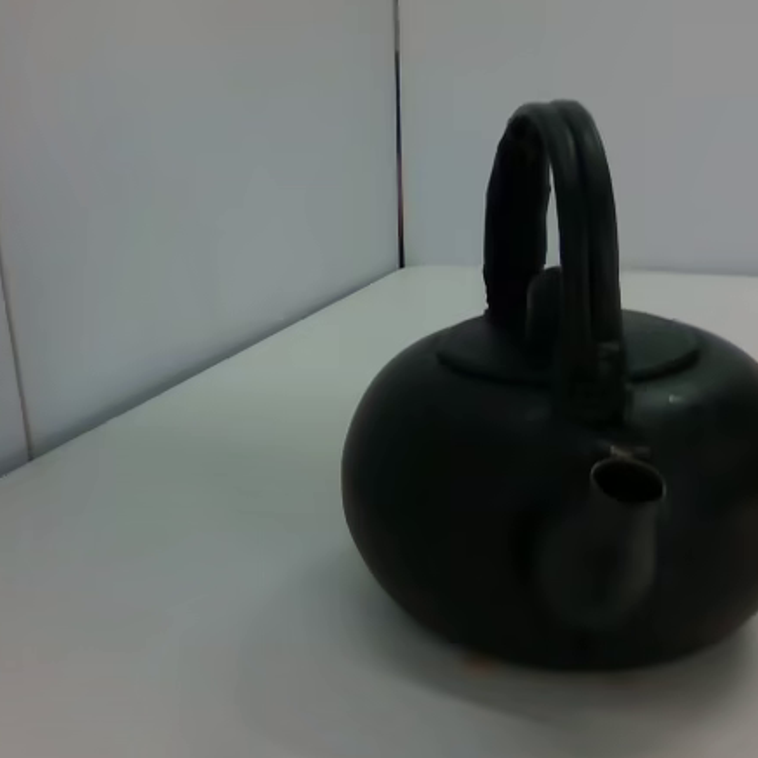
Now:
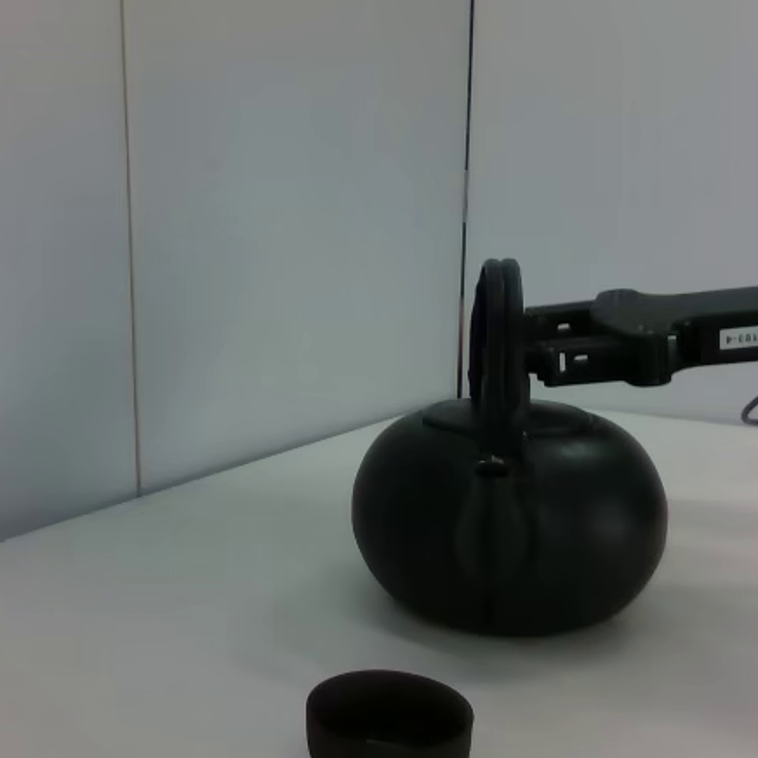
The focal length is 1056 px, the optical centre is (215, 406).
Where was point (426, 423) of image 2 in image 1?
[446, 364]
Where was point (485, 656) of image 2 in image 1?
[574, 713]
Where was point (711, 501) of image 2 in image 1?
hidden
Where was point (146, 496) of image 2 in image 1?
[41, 457]
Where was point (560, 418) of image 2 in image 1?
[650, 341]
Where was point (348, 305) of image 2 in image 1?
[270, 168]
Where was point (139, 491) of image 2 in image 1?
[31, 449]
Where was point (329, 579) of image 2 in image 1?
[311, 581]
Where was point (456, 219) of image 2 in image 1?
[387, 45]
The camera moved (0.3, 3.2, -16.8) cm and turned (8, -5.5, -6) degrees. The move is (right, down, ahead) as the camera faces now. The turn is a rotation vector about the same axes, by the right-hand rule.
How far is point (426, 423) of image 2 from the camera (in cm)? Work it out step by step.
Match in image 1: (446, 364)
Lens distortion: small
Corrected for the turn = (446, 364) rotated by (-8, 5.5, 6) degrees = (552, 543)
Shift in x = 552 - 426 = 126 px
Pixels from centre = 552 - 215 = 337 px
Depth = (focal length × move right - pixels from centre × move ahead) / shift = (1056 × 0.3 - 337 × (-16.8)) / 126 = (316.8 - (-5661.6)) / 126 = 5978.4 / 126 = 47.4 cm
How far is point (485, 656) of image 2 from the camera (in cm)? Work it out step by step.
Match in image 1: (574, 713)
Lens distortion: small
Corrected for the turn = (574, 713) rotated by (-8, 5.5, 6) degrees = (669, 942)
Shift in y = 942 - 656 = 286 px
Pixels from centre = 942 - 406 = 536 px
Depth = (focal length × move down - pixels from centre × move ahead) / shift = (1056 × 3.2 - 536 × (-16.8)) / 286 = (3379.2 - (-9004.8)) / 286 = 12384 / 286 = 43.3 cm
